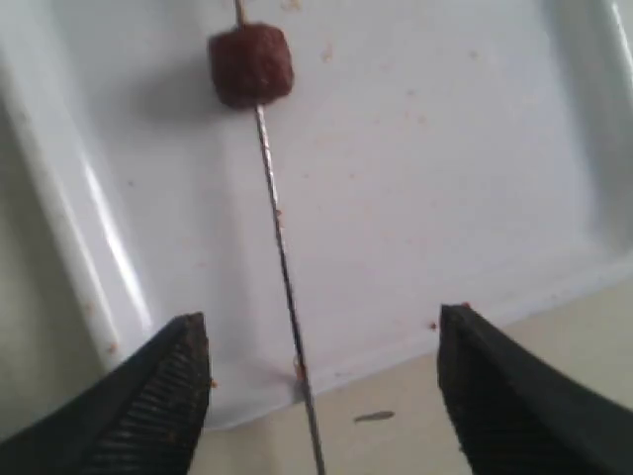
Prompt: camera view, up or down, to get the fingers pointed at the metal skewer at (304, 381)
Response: Down

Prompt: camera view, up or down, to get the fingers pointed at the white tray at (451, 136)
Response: Up

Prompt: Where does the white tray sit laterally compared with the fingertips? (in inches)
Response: Right: 1.8 inches

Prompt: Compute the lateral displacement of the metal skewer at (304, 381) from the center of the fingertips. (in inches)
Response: Left: 0.2 inches

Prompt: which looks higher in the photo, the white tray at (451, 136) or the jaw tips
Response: The white tray at (451, 136)

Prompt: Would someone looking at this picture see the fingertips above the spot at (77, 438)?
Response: Yes

